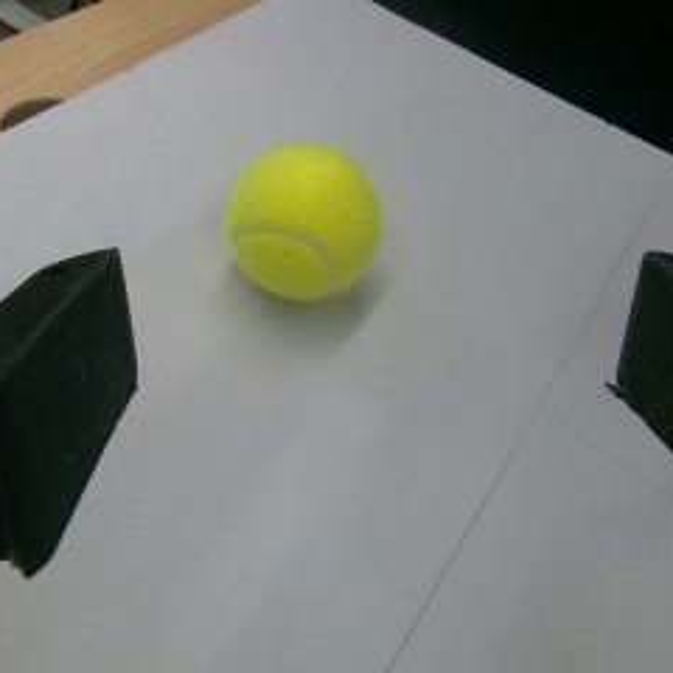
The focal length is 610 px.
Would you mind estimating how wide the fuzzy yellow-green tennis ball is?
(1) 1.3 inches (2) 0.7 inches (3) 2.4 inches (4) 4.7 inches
3
